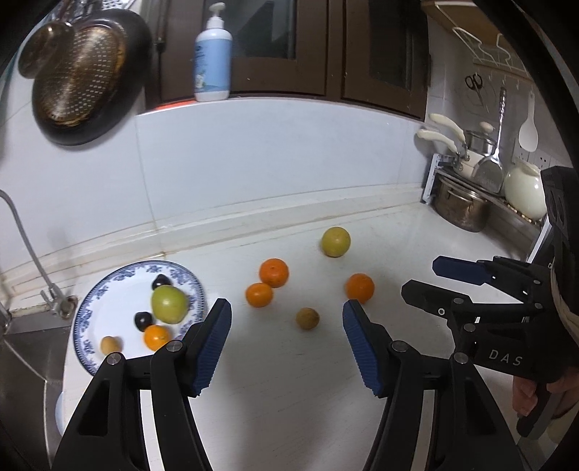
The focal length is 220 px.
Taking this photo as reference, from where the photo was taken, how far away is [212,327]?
90mm

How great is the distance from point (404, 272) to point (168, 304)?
358mm

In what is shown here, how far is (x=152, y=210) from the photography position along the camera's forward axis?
326 mm

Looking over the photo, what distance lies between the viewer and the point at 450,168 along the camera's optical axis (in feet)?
1.641

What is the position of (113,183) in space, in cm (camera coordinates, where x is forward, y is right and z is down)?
(26.9, -28.0, -10.1)

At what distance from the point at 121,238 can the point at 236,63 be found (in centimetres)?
38.0

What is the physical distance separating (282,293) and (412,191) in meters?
0.512

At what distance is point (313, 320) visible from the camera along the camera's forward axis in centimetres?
24.6

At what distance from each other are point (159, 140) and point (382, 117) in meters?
0.448

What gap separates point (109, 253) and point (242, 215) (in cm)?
26.5

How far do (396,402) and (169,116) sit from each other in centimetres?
38.1

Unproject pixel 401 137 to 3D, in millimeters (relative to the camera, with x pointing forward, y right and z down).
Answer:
(459, 289, -272)

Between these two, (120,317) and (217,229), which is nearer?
(120,317)

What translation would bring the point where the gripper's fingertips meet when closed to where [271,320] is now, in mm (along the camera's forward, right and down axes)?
(135, -18, 58)

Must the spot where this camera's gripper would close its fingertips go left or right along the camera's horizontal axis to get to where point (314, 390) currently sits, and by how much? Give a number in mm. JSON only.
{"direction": "right", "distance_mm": 28}

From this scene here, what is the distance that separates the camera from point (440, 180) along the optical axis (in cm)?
51.2

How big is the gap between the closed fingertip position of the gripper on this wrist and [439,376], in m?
0.094

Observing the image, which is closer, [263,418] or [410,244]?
[263,418]

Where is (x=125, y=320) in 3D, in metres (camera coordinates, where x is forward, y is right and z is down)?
(0.234, -0.221, 0.103)

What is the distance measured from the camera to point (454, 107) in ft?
1.507

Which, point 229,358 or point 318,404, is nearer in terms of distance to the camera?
point 318,404

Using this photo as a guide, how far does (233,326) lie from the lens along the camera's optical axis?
0.832 ft

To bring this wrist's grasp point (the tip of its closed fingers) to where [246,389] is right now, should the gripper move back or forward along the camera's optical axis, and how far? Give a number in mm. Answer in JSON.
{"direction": "forward", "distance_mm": 58}

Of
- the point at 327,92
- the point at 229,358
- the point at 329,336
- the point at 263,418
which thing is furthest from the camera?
the point at 327,92

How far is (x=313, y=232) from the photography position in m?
0.437

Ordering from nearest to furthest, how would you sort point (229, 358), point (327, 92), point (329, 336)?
point (229, 358), point (329, 336), point (327, 92)

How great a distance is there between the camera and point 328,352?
0.228m
